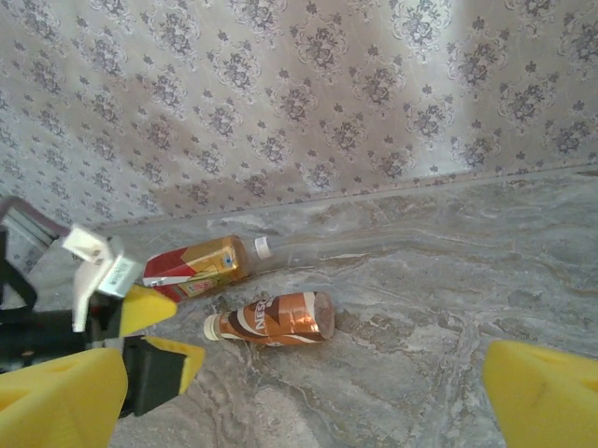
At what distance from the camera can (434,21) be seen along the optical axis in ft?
1.322

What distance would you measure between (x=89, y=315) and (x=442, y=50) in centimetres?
46.0

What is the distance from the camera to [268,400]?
0.401 metres

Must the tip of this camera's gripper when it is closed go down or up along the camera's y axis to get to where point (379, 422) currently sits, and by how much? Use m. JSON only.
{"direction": "down", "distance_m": 0.157}

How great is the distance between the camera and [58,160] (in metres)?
0.653

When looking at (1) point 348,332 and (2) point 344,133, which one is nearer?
(1) point 348,332

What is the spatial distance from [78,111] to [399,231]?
52.5cm

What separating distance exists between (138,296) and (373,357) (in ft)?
0.847

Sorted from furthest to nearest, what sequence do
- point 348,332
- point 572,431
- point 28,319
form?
point 348,332 > point 28,319 > point 572,431

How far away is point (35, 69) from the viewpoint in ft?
1.719

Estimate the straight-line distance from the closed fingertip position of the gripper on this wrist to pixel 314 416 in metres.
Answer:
0.326

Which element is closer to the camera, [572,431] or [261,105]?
[572,431]

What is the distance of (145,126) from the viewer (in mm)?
569

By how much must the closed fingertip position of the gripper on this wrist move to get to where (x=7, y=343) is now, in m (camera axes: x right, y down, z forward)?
(-0.217, 0.052, 0.174)

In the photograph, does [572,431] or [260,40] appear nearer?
[572,431]

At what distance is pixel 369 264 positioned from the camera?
0.484 metres

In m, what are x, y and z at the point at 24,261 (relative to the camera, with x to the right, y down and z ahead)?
(-0.602, 0.082, 0.788)

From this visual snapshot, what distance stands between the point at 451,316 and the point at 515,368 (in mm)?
349

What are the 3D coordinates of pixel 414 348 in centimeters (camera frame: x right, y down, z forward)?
(12.3, 13.4, 39.0)

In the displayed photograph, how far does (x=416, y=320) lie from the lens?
0.411 m

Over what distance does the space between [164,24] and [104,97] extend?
6.53 inches

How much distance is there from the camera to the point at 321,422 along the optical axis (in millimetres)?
369

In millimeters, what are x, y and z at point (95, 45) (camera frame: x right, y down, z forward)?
(-273, -240, 483)

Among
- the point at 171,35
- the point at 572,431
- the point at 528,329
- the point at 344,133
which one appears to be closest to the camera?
the point at 572,431

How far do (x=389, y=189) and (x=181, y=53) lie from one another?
351 millimetres

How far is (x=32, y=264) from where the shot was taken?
80.1 centimetres

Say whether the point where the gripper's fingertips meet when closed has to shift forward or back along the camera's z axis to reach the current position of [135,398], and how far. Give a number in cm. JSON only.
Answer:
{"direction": "forward", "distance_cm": 18.8}
